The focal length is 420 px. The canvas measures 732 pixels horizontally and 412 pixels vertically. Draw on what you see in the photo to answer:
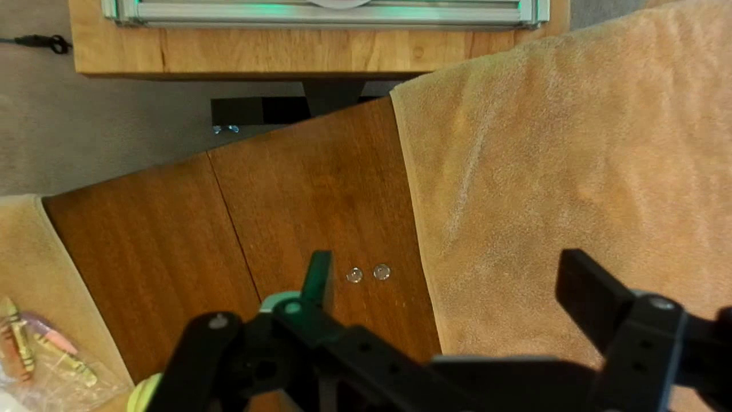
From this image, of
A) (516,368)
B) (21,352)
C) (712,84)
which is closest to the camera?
(516,368)

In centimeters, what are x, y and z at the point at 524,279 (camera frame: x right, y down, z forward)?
(20.0, 9.0, 53.9)

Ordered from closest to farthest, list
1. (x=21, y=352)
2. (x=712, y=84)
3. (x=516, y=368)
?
(x=516, y=368) < (x=21, y=352) < (x=712, y=84)

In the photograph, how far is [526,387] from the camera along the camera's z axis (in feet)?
0.29

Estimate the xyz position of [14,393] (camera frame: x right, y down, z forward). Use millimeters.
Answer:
(-411, 215, 487)

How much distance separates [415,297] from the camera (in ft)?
1.76

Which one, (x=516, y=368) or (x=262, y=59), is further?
(x=262, y=59)

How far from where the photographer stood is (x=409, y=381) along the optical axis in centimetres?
8.1

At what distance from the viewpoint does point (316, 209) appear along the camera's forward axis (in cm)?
51.5

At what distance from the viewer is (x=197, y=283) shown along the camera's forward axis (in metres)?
0.51

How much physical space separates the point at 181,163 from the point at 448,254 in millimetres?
343

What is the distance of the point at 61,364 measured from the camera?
0.49 metres

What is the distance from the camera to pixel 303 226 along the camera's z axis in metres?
0.52

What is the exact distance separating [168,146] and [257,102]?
33.6cm

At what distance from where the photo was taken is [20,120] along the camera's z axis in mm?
1237

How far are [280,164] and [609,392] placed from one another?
0.47 meters

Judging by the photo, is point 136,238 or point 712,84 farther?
point 712,84

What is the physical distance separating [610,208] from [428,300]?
263 millimetres

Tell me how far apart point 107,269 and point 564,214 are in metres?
0.56

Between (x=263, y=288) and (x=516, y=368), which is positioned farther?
(x=263, y=288)

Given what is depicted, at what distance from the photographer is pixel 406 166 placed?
0.52 meters

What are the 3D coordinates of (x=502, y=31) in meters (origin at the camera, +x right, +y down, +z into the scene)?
(0.172, -0.229, 0.540)

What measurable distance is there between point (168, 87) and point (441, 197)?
107.6 cm
